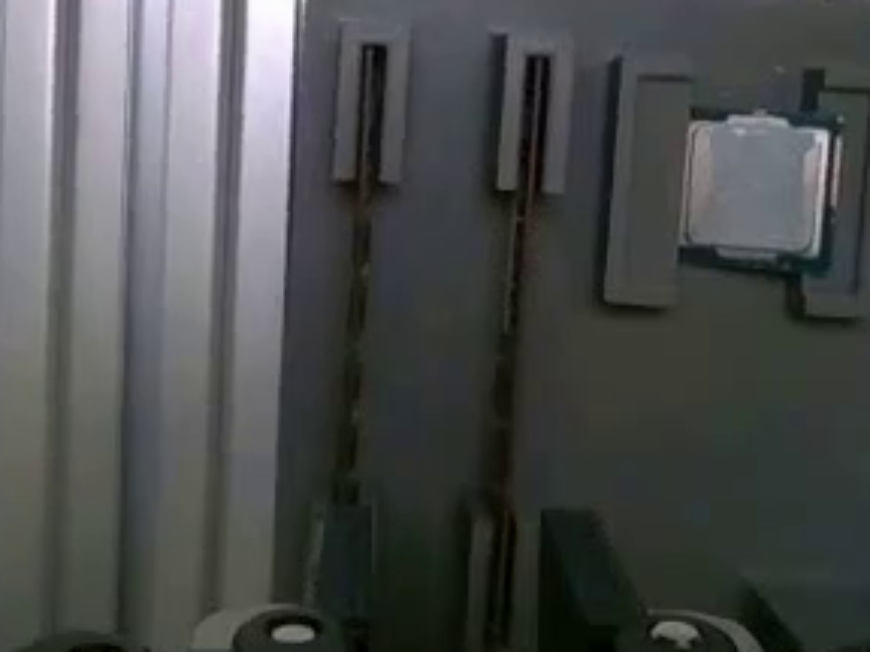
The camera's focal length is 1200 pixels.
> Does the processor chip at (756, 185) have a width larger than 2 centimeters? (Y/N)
Y
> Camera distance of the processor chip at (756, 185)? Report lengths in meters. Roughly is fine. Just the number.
0.28
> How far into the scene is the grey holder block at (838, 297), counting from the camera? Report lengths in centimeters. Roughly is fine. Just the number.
28
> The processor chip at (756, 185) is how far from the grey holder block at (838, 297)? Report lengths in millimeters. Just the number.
32
